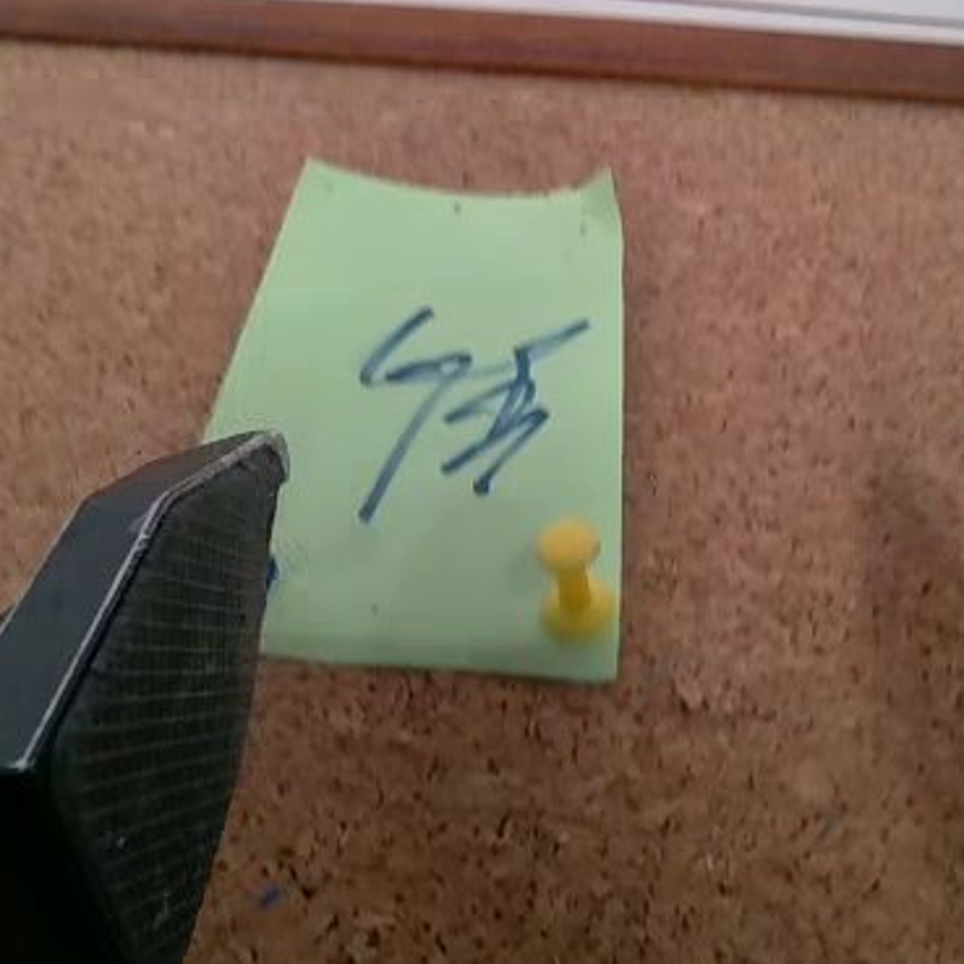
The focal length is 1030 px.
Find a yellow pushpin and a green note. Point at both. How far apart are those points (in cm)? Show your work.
Yellow pushpin: at (573, 581), depth ~ 11.1 cm
Green note: at (440, 414), depth ~ 13.5 cm
Gap across the image ~ 2.4 cm
Depth gap = 13.5 - 11.1 = 2.4 cm
Distance = sqrt(gap across the image**2 + depth gap**2) = sqrt(2.4**2 + 2.4**2) = 3.4 cm
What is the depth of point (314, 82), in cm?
18.5
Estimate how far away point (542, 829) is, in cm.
10.1
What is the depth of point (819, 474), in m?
0.129
